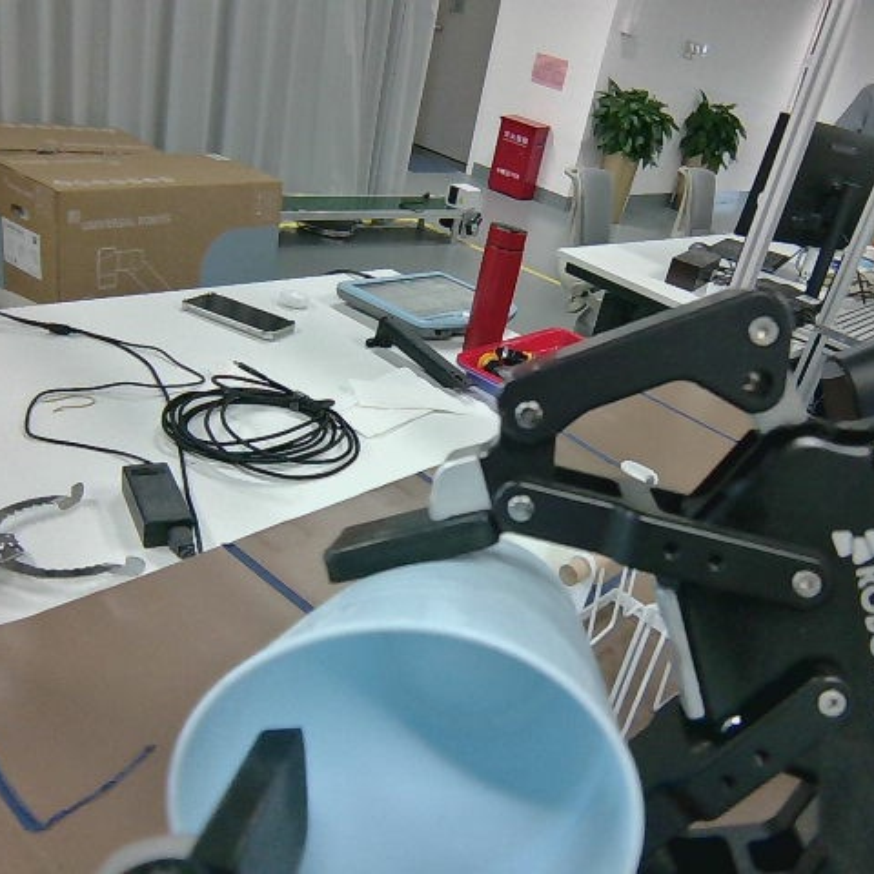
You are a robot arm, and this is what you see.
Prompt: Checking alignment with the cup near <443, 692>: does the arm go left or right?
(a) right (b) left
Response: (b)

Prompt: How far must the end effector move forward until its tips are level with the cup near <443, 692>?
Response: 15 mm

